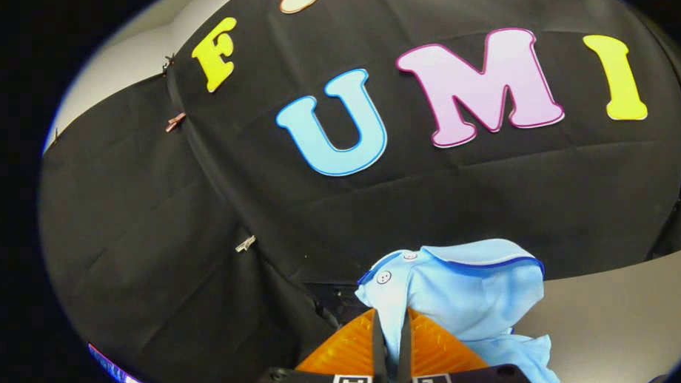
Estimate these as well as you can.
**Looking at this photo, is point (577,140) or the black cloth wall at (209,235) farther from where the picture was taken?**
black cloth wall at (209,235)

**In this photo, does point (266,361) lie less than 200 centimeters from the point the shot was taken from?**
yes

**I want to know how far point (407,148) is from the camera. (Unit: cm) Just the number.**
62.1

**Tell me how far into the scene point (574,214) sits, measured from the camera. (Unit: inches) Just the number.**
18.3

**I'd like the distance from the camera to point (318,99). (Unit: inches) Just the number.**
25.7

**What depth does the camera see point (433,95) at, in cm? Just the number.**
51.9

